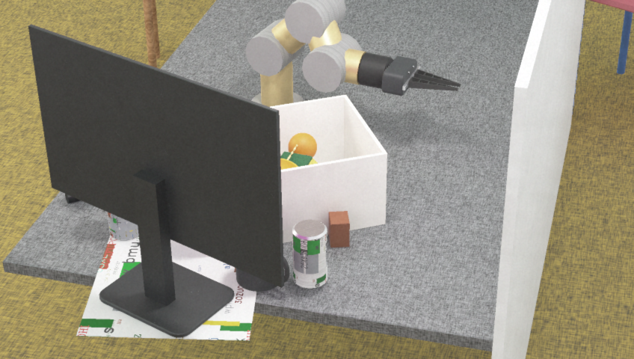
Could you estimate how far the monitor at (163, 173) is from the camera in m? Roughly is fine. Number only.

2.2

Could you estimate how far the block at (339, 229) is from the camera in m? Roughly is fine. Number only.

2.5

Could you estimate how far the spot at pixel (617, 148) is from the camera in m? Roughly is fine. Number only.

4.0

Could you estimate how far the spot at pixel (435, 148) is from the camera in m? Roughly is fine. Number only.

2.8

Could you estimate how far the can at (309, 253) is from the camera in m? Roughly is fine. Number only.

2.3

